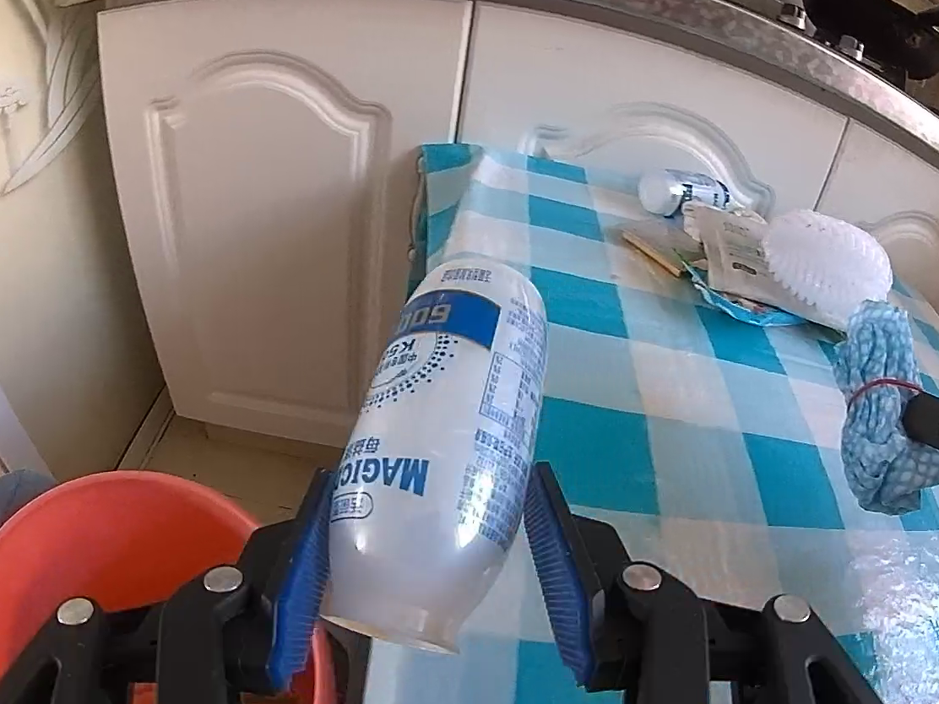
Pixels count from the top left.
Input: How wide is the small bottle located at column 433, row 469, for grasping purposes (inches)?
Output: 1.5 inches
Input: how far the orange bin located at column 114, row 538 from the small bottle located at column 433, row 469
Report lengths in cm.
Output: 27.9 centimetres
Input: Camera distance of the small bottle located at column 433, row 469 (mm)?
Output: 96 millimetres
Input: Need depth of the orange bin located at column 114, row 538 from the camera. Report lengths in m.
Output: 0.264 metres
